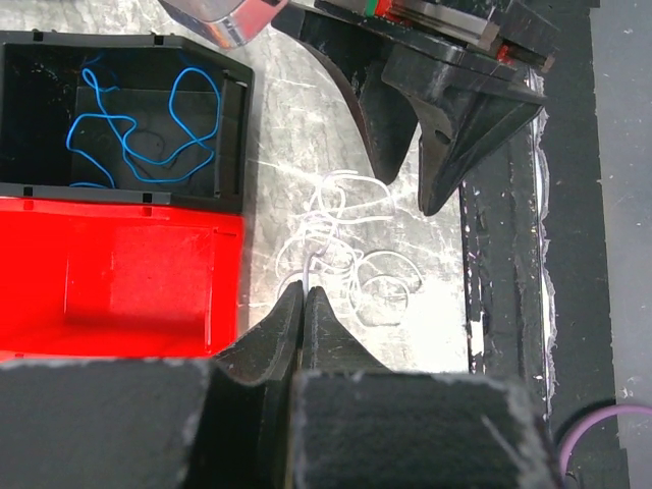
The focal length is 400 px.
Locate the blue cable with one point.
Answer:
[131,122]

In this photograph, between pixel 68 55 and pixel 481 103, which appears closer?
pixel 481 103

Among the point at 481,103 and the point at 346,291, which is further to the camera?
the point at 346,291

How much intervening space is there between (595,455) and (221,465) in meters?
0.410

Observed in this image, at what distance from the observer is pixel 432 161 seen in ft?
0.592

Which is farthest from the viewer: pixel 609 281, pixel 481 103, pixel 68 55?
pixel 609 281

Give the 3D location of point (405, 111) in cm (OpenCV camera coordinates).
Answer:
(4.3, -7.2, 21.1)

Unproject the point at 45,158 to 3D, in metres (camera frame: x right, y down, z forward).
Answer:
(-0.231, -0.073, 0.326)

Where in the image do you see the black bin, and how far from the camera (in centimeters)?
[232,132], 31.8 centimeters

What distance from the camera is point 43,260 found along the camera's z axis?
1.087 ft

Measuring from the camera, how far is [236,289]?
32.7 cm

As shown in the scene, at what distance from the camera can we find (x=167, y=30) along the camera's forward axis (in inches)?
14.10

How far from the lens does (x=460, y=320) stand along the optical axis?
34.7cm

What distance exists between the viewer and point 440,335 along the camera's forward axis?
0.348 meters

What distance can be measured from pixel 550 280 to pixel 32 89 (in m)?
0.449

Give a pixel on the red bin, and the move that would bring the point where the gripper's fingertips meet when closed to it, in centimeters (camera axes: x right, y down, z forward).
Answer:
[132, 275], offset (-16.8, 0.8, 21.1)

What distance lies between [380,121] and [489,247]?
7.57 inches

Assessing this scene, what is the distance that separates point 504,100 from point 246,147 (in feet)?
0.775

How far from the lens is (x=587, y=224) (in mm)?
336

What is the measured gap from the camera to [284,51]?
1.156ft
